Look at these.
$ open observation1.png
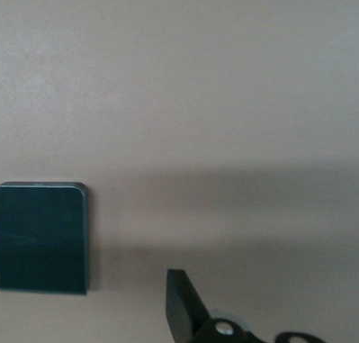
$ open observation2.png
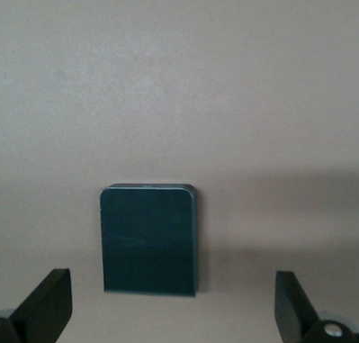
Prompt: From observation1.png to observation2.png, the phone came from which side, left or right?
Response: left

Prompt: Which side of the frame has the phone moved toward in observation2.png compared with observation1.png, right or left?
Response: right

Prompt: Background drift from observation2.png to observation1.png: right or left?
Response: left

